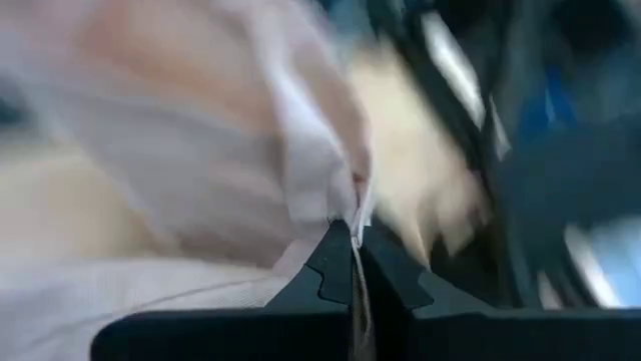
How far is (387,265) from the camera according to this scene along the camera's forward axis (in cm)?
7.5

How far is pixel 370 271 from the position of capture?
80 millimetres

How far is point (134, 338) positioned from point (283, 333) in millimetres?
16

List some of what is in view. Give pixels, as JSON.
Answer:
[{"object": "towel", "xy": [358, 205]}]

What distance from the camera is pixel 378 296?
7.4 centimetres

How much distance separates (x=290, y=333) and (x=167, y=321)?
1.3cm

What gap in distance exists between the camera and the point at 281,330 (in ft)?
0.113

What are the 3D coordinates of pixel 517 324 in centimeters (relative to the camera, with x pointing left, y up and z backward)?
(-2.1, -1.5, -3.5)

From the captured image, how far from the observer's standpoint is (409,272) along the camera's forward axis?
72 millimetres

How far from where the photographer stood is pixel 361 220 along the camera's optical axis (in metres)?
0.105

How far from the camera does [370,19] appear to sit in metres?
0.544

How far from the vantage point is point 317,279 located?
0.221 feet

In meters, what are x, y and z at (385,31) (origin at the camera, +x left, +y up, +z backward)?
(-0.108, 0.254, -0.545)
